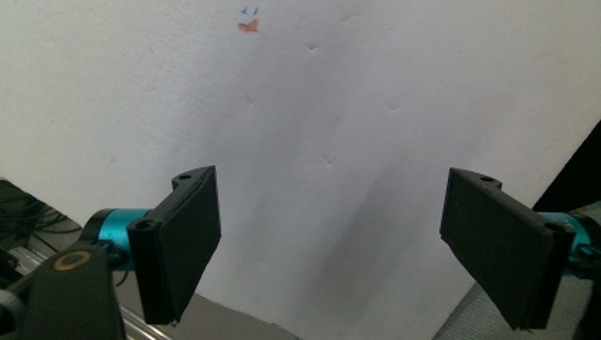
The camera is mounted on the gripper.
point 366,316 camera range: 151 millimetres
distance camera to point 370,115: 134 millimetres
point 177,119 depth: 148 millimetres
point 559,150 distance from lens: 125 millimetres
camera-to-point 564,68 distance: 120 millimetres
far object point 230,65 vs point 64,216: point 64,216
